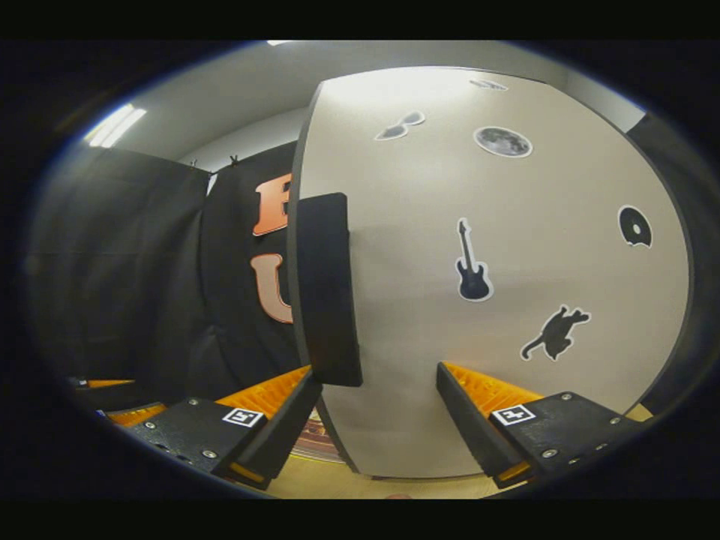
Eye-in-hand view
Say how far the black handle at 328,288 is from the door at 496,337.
109 mm
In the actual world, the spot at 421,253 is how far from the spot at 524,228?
74 mm
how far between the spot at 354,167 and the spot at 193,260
808 mm
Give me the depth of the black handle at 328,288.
125 mm
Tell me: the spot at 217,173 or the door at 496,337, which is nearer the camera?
the door at 496,337
